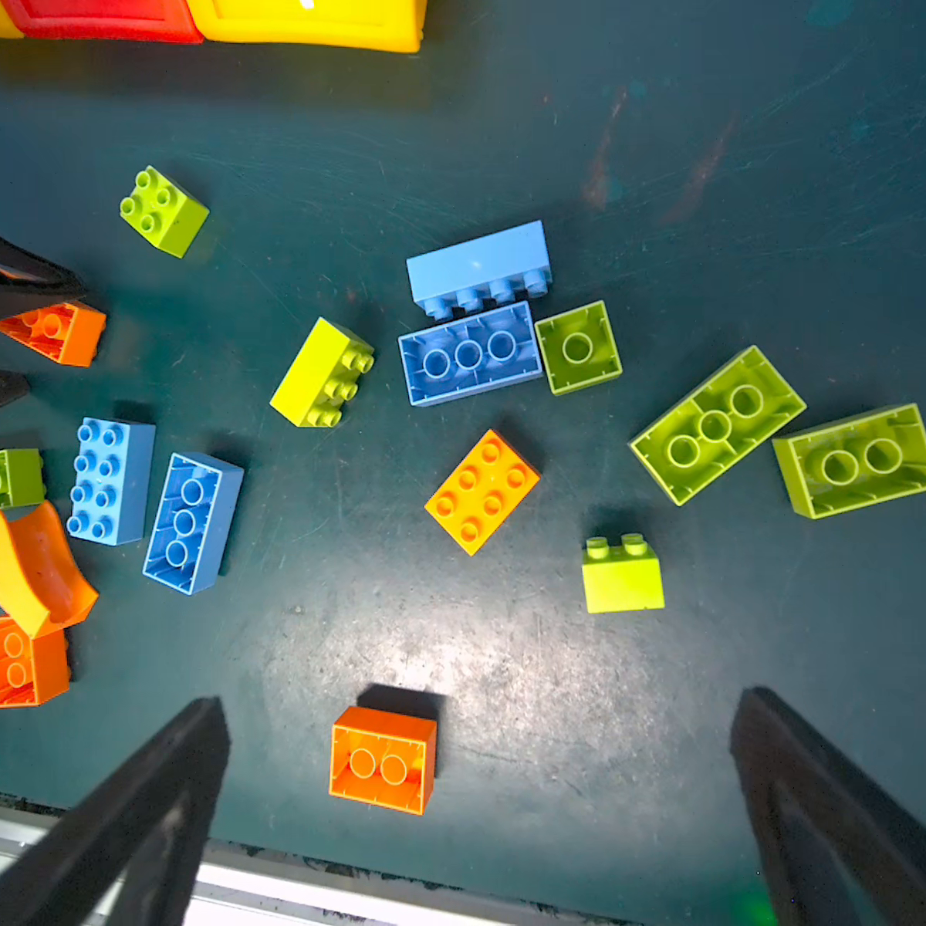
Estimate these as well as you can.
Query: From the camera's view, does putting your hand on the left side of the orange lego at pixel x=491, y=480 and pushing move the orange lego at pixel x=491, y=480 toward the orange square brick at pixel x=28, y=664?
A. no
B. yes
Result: A
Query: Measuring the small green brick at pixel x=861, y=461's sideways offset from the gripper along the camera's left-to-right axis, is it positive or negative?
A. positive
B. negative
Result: A
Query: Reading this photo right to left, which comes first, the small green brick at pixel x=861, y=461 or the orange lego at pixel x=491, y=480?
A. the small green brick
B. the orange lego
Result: A
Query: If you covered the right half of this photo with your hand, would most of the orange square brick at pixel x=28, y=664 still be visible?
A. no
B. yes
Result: B
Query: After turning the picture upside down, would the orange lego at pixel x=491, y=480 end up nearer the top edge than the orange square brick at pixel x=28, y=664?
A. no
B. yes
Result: A
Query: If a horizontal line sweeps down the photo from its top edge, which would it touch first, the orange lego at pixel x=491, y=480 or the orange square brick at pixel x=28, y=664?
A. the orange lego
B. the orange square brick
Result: A
